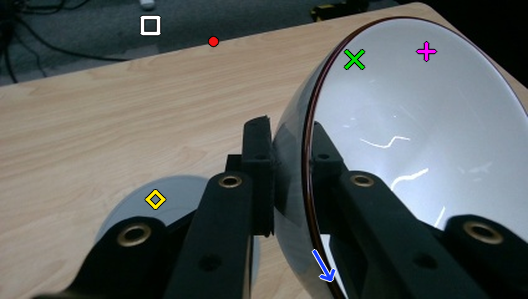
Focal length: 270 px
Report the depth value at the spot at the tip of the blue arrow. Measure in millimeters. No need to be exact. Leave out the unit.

73

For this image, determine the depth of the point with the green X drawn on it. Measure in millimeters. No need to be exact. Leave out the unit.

137

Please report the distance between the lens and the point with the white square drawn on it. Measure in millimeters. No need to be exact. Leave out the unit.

1258

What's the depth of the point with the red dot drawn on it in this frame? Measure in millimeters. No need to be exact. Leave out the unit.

1272

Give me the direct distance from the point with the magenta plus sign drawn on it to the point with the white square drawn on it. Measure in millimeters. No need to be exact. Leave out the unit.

1379

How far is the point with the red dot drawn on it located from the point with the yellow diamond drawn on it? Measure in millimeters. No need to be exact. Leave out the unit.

1141

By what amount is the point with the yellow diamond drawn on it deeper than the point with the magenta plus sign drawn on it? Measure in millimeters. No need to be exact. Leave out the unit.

143

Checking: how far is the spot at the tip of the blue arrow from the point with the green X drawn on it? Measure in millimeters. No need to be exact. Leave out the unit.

108

